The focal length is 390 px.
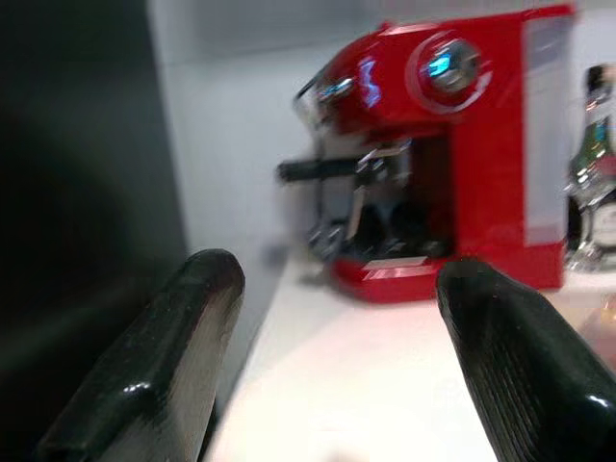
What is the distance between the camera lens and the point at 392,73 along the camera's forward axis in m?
0.377

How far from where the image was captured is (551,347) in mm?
61

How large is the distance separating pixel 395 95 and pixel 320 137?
0.440ft

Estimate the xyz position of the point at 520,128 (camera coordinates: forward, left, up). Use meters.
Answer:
(0.390, -0.211, 0.104)

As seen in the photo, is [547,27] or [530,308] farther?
[547,27]

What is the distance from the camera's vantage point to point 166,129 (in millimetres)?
608

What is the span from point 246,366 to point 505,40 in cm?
37.9

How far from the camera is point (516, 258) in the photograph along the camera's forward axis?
0.415 metres

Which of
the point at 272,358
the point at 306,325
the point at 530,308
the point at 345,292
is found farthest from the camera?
the point at 345,292

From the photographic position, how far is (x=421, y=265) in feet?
1.377

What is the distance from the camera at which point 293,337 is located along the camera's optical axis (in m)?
0.370

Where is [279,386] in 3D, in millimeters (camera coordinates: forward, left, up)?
(287, 23, -114)

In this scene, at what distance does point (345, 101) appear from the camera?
39.9 cm

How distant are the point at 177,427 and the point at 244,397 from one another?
0.231 m

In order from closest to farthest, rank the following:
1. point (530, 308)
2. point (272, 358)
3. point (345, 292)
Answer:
point (530, 308) < point (272, 358) < point (345, 292)

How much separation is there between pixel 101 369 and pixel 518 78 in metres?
0.432

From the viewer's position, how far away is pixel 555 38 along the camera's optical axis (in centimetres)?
37.5

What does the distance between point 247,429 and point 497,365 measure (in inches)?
8.29

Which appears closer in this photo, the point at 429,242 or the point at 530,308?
the point at 530,308

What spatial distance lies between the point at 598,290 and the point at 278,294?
0.358 meters

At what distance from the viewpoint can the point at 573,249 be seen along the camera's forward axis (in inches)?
19.60

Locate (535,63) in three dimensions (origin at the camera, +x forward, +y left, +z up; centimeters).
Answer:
(37.9, -22.0, 16.5)

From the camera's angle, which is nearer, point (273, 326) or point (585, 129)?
point (273, 326)
